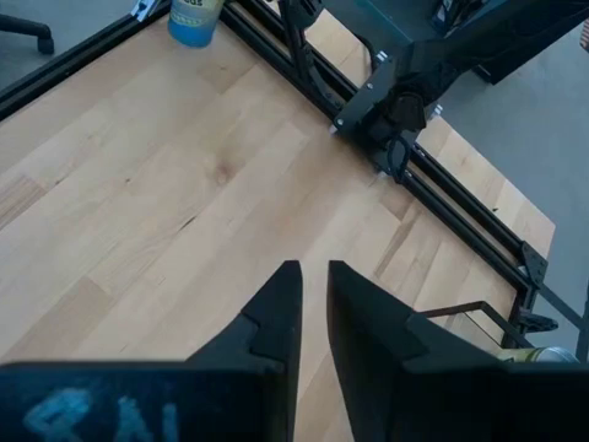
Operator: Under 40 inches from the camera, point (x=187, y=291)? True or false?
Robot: true
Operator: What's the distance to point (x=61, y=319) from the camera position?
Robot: About 15.6 inches from the camera.
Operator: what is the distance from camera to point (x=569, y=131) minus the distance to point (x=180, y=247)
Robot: Point (x=569, y=131) sits 84.2 inches further back.
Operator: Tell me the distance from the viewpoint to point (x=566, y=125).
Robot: The depth is 103.0 inches.
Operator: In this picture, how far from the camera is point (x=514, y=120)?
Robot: I'd say 94.3 inches.
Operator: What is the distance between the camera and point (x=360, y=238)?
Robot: Somewhere near 23.2 inches.
